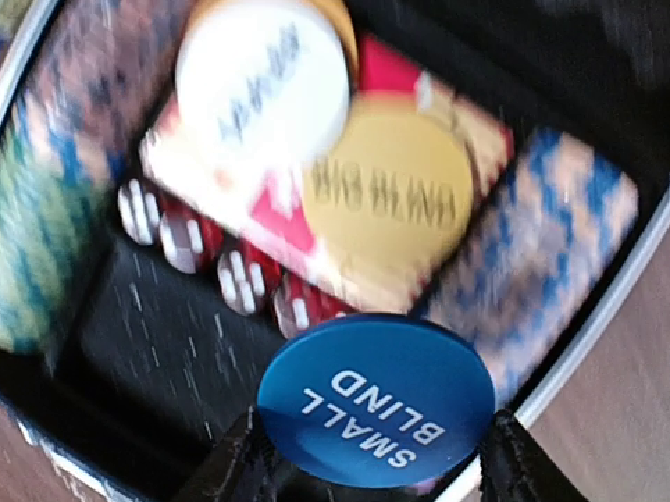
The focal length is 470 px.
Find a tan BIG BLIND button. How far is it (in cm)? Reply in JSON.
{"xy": [388, 199], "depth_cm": 12.8}
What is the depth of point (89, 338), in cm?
15.7
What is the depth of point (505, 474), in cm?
6.6
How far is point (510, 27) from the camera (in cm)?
11.2
